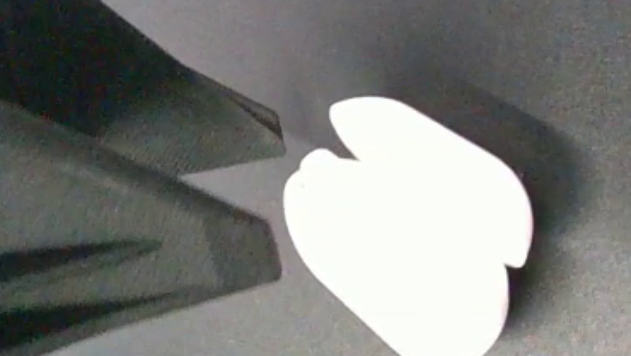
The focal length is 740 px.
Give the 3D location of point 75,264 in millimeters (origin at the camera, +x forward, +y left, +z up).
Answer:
(140, 41, -15)

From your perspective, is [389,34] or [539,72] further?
[389,34]

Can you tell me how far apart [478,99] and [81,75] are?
10.0 centimetres

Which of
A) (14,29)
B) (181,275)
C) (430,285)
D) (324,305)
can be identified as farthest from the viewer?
(324,305)

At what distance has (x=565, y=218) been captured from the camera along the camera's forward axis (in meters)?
0.154

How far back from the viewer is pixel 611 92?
0.476ft

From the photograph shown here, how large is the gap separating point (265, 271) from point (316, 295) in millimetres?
77

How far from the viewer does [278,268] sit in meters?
0.148

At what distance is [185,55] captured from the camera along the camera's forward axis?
285 millimetres

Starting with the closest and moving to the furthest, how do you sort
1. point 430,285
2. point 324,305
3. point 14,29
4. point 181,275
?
1. point 181,275
2. point 430,285
3. point 14,29
4. point 324,305

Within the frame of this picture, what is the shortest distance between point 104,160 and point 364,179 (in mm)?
64

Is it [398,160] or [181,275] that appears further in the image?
[398,160]

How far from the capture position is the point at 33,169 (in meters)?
0.136

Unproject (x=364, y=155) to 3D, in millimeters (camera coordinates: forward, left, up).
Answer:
(187, -13, 6)

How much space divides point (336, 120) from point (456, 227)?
0.046 meters

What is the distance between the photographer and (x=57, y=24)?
19.5cm

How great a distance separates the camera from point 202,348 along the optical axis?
10.66 inches

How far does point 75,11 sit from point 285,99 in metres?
0.066

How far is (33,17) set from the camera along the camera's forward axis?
0.195m

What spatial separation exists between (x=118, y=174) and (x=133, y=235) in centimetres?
1.2

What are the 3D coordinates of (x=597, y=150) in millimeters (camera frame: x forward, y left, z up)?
(148, -59, 5)

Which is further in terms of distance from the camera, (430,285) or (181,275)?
(430,285)

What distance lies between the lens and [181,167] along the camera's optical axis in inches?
8.10
